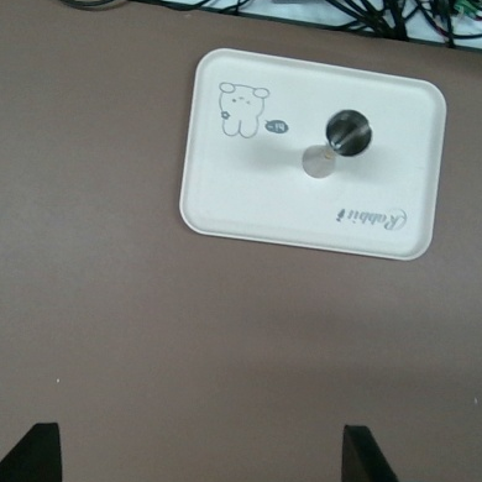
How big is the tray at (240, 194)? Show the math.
Real span ≈ 31.2 cm
Edges: (187, 138), (438, 170)
Span in pixels = √((438 - 187)² + (170 - 138)²) = 253 px
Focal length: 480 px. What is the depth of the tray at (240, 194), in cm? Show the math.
Distance from the camera = focal length · real span / span in pixels = 480 · 31.2 / 253 = 59.2 cm
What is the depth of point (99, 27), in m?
0.56
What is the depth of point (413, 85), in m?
0.59
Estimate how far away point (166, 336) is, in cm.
56.9
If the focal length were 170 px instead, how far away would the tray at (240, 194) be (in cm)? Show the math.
Distance from the camera = focal length · real span / span in pixels = 170 · 31.2 / 253 = 21.0 cm
